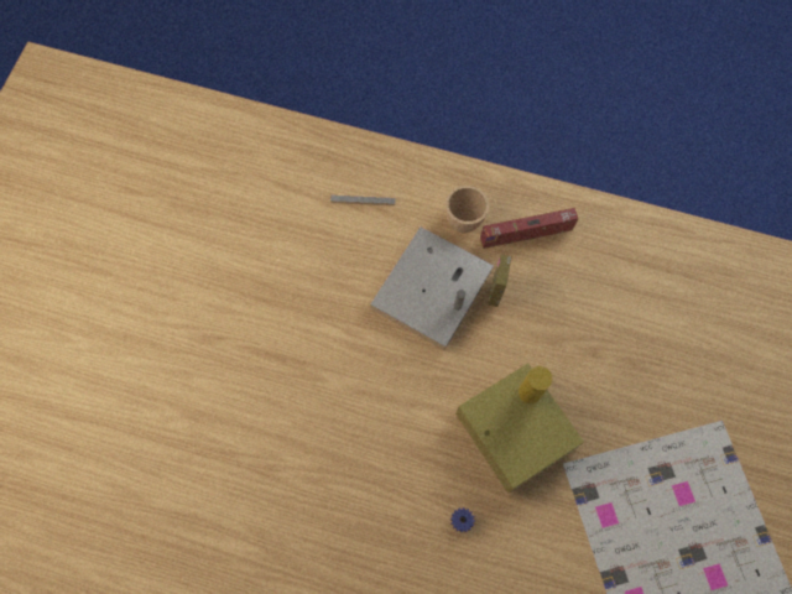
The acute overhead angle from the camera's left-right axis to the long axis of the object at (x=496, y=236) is 13°.
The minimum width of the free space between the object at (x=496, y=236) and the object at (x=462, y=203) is 5 millimetres.
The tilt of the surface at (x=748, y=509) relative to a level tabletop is 0°.
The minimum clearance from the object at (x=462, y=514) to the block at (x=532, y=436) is 50 millimetres.
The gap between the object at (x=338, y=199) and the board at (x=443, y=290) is 51 millimetres.
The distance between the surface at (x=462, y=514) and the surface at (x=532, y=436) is 123 millimetres.
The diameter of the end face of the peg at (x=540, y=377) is 28 millimetres.
